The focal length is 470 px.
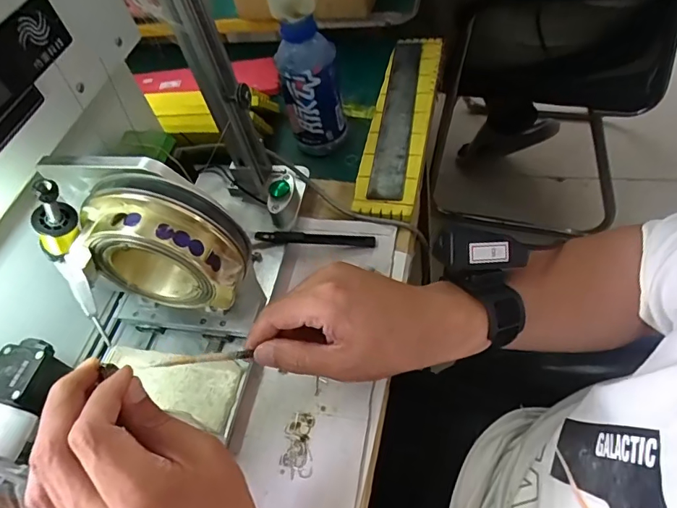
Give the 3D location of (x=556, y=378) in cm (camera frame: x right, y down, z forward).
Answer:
(23.3, 13.3, 49.9)

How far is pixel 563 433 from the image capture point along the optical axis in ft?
1.287

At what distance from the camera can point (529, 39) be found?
960 mm

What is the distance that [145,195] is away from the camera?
0.980 feet

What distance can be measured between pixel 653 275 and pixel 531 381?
7.31 inches

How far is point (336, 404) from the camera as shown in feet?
1.328

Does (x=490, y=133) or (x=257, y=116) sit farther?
(x=490, y=133)

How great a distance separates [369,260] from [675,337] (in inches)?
10.53

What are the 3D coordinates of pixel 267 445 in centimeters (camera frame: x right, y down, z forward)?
(-6.0, 16.1, 39.4)

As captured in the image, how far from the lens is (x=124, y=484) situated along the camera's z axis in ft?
0.773

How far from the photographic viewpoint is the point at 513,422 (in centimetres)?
49.8

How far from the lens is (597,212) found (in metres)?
1.373

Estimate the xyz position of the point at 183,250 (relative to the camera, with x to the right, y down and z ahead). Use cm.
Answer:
(-10.2, -0.3, 30.7)

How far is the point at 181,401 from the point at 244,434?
0.063 m

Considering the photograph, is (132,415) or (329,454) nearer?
(132,415)

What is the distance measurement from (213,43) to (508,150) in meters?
1.050

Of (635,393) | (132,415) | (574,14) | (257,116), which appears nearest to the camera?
(132,415)

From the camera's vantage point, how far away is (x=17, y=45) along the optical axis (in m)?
0.330

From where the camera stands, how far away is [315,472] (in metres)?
0.374

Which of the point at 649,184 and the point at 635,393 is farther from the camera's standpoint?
the point at 649,184

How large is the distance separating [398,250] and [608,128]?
99.2 cm

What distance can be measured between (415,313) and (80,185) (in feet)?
0.854

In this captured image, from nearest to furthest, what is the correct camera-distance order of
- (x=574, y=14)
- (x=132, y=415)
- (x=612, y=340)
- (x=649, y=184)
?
(x=132, y=415) → (x=612, y=340) → (x=574, y=14) → (x=649, y=184)
